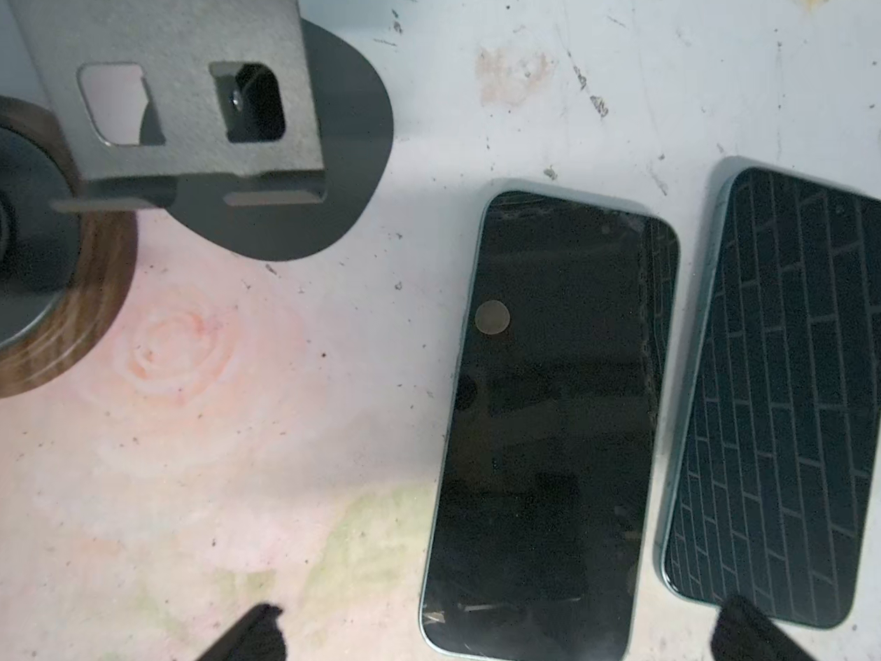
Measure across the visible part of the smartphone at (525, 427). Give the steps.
True size ≈ 6.9 cm
Edge pixels: (451, 417), (653, 446)
Apparent size = √((653 - 451)² + (446 - 417)²) = 204 px
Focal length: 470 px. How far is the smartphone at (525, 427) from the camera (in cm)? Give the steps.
Distance = focal length · true size / apparent size = 470 · 6.9 / 204 = 15.9 cm
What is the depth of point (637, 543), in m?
0.16
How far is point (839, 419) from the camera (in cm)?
16.9
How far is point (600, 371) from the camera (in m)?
0.16
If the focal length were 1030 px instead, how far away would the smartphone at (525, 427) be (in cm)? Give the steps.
Distance = focal length · true size / apparent size = 1030 · 6.9 / 204 = 34.8 cm
